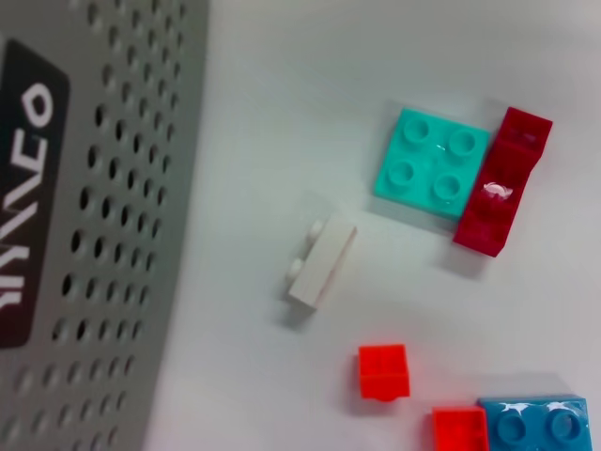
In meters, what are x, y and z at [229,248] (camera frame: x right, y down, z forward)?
(-0.024, 0.007, 0.211)

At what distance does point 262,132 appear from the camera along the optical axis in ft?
0.71

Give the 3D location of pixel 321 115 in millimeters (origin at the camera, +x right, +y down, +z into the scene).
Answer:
(10, -43, 214)

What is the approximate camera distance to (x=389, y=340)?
197mm

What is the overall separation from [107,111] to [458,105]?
125 mm

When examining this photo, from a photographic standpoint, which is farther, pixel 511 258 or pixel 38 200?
pixel 511 258

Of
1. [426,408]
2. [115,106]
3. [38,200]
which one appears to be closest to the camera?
[38,200]

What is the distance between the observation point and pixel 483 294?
0.20m

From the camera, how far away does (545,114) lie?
0.664ft

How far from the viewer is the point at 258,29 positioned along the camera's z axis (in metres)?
0.22

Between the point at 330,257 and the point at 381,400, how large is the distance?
48 mm

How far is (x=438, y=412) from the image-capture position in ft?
0.60

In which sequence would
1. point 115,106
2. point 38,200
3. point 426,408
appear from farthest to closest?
point 426,408
point 115,106
point 38,200

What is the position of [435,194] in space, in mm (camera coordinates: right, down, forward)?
(47, -12, 193)

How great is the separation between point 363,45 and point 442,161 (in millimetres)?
56

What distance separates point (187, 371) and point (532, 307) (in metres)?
0.12

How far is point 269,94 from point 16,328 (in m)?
0.13

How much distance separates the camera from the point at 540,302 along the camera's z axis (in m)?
0.19

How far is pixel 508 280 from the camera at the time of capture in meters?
0.20

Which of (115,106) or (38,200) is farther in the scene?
(115,106)

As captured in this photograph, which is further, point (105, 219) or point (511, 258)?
point (511, 258)

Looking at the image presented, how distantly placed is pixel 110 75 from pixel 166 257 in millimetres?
65

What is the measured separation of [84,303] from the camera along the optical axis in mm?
140
